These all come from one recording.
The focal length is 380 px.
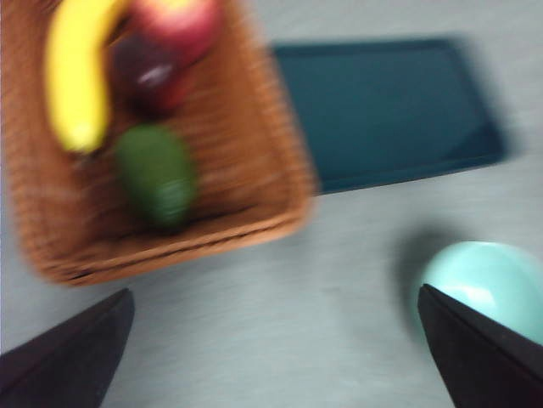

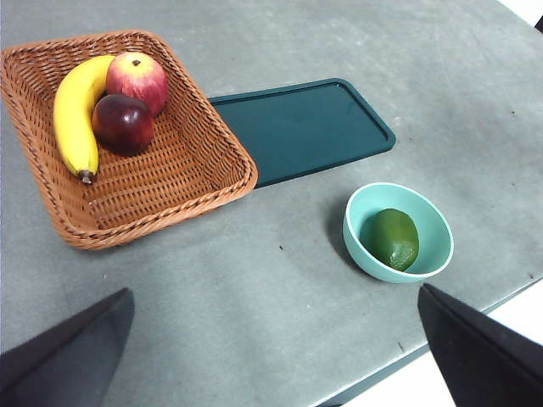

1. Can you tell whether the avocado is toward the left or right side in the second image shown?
Right.
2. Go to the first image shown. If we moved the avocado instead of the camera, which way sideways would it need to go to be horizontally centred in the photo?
Right.
